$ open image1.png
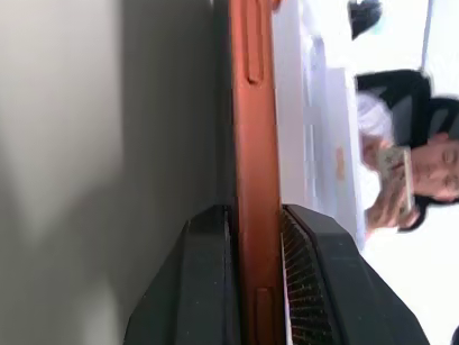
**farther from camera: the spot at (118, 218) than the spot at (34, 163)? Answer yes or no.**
yes

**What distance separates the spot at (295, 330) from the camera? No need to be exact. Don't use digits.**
eighty millimetres

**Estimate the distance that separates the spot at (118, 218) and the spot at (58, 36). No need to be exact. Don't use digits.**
forty-two millimetres

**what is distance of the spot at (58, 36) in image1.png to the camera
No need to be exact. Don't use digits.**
ninety-two millimetres

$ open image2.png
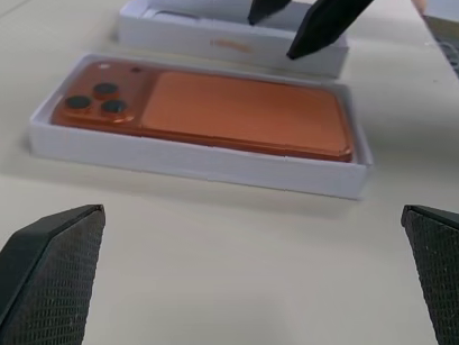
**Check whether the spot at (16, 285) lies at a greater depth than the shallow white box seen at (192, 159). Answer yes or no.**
no

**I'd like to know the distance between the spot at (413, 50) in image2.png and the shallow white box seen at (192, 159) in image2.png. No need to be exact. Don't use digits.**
two hundred ninety millimetres

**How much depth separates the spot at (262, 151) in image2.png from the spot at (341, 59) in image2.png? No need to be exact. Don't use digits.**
one hundred twenty millimetres

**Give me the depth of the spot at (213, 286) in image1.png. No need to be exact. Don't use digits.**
sixty-seven millimetres

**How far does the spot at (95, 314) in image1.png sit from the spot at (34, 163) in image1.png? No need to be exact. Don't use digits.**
thirty-four millimetres

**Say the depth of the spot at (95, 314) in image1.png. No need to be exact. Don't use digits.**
ninety-one millimetres

